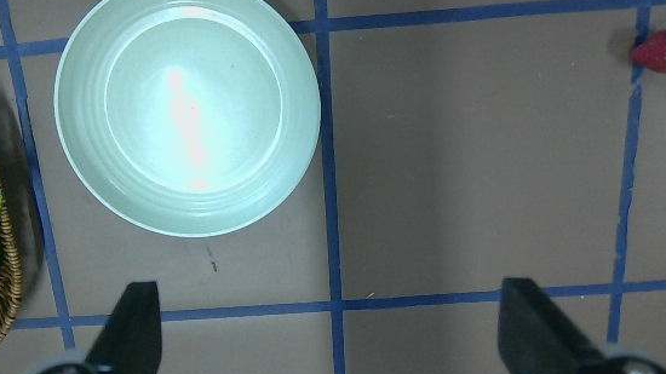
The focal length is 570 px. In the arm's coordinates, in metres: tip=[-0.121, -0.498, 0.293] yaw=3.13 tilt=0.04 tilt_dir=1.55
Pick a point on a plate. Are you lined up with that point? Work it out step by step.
Plate: pixel (188, 90)
Where the gripper would land: (312, 119)
Offset right in the image ≈ -0.093 m
Offset up in the image ≈ 0.022 m
Image right, in the arm's axes = (cos(yaw), sin(yaw)) = (cos(3.13), sin(3.13)) = (-1.000, 0.012)
Image up, in the arm's axes = (-sin(yaw), cos(yaw)) = (-0.012, -1.000)
Move = offset right · image right + offset up · image up = -0.093 · (-1.000, 0.012) + 0.022 · (-0.012, -1.000) = (0.093, -0.023) m
Target = tip + move = (-0.121, -0.498) + (0.093, -0.023) = (-0.028, -0.521) m
Distance to move = √(0.093² + (-0.023)²) = 0.096 m
Lined up (within 0.02 m)? 0.096 ≥ 0.02, so no
